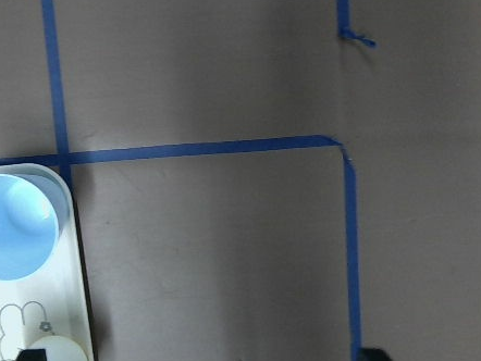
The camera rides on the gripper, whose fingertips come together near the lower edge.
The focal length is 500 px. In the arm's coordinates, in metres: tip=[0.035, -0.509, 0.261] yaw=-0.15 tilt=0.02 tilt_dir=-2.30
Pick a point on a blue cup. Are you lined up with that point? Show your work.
Blue cup: at (8, 219)
Where the gripper would land: (186, 206)
Error right in the picture ≈ -0.142 m
Error up in the picture ≈ -0.004 m
Picture right, in the arm's axes = (cos(yaw), sin(yaw)) = (cos(-0.15), sin(-0.15)) = (0.989, -0.149)
Picture up, in the arm's axes = (-sin(yaw), cos(yaw)) = (0.149, 0.989)
Move = error right × picture right + error up × picture up = -0.142 × (0.989, -0.149) + (-0.004) × (0.149, 0.989) = (-0.141, 0.017) m
New position = tip + move = (0.035, -0.509) + (-0.141, 0.017) = (-0.106, -0.492) m
Length of the move = √((-0.141)² + 0.017²) = 0.142 m
Lined up (within 0.02 m)? 0.142 ≥ 0.02, so no
